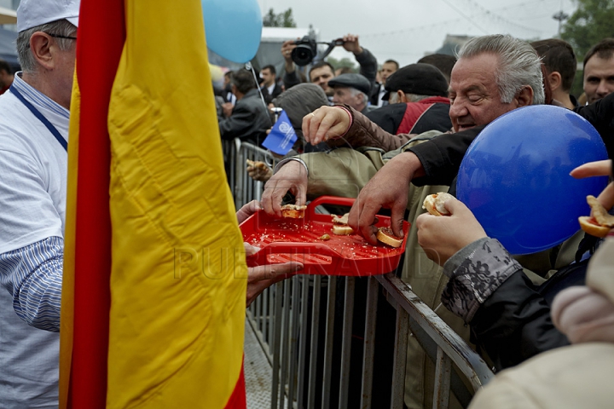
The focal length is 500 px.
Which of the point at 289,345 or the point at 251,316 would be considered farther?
the point at 251,316

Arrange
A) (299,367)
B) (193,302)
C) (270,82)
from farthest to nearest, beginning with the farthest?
(270,82) > (299,367) > (193,302)

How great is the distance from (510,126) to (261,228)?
1049mm

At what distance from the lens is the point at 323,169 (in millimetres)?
2158

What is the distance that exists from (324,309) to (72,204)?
1902 millimetres

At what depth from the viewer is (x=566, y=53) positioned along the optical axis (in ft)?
12.6

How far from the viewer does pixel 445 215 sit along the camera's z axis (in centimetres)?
131

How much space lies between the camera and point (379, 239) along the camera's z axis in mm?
1736

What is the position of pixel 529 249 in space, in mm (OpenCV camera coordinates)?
(598, 121, 1355)

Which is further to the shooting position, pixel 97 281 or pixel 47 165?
pixel 47 165

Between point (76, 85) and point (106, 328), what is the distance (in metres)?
0.53

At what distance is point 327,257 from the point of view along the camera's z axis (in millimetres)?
1508

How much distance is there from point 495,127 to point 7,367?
161 cm

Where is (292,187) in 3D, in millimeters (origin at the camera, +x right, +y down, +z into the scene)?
(-60, -71, 2141)

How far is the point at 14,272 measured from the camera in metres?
1.32

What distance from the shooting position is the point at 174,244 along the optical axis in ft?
3.31

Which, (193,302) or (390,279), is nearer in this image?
(193,302)

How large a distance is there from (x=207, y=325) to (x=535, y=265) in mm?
1022

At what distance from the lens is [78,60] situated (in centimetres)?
106

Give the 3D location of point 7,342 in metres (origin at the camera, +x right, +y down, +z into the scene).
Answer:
(-0.94, 0.43, 1.57)

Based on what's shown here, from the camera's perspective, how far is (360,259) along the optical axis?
147 centimetres

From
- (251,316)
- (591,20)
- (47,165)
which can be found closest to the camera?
(47,165)

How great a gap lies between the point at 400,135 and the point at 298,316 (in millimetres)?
1202
